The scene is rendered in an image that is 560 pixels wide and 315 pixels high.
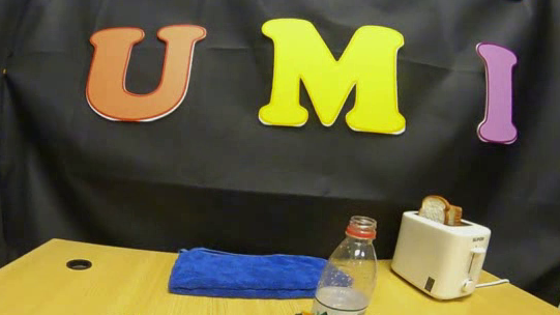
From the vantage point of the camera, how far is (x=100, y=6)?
761 mm

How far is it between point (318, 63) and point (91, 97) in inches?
22.09

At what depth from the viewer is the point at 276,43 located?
2.458 ft

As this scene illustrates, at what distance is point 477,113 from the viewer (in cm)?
73.3

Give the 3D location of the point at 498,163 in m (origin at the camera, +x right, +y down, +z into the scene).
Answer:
(0.579, 0.002, 0.733)

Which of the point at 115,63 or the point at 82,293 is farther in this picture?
the point at 115,63

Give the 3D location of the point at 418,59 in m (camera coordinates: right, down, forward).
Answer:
(0.351, -0.275, 0.739)

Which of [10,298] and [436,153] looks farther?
[436,153]

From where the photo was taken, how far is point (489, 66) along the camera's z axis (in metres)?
0.719

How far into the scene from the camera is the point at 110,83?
0.728 meters

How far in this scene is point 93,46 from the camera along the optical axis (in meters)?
0.742

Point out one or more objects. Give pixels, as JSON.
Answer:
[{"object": "water bottle", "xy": [347, 274]}]

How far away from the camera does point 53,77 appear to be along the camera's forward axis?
0.698 meters

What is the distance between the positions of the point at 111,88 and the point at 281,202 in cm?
51.8

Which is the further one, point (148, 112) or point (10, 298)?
point (148, 112)

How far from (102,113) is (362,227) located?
0.682 meters

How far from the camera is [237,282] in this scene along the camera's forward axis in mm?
524

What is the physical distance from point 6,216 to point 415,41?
119.5 cm
